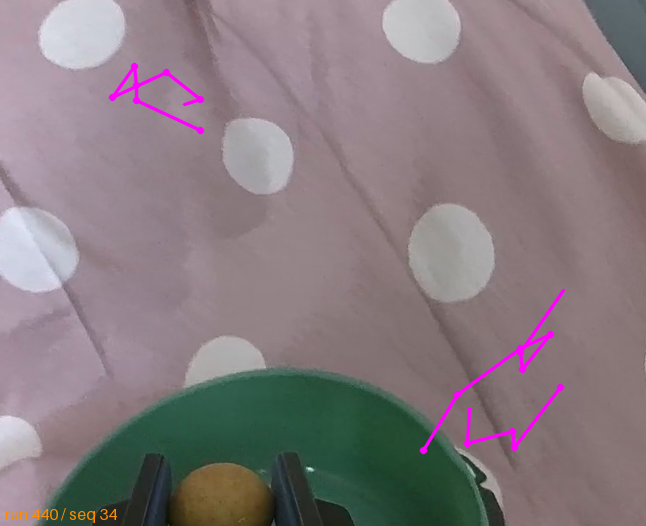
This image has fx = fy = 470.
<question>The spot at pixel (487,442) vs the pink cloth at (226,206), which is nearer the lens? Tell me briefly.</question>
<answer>That's the spot at pixel (487,442).</answer>
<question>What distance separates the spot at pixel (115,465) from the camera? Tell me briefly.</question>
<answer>It's 20.8 centimetres away.</answer>
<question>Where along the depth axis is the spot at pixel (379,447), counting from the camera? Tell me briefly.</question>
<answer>The camera is 21.3 centimetres from the spot at pixel (379,447).</answer>
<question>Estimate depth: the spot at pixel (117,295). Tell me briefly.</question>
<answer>Somewhere near 33.6 centimetres.</answer>
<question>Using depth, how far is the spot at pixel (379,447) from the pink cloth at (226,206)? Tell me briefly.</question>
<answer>They're about 23.2 centimetres apart.</answer>
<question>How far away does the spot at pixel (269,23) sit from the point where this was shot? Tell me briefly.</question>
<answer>About 35.9 centimetres from the camera.</answer>
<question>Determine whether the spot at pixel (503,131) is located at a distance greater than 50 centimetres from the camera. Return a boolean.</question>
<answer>false</answer>
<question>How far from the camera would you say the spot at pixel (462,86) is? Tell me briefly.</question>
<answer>It's about 33.4 centimetres away.</answer>
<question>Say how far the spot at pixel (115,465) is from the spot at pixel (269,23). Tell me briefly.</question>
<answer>It comes to 35.1 centimetres.</answer>
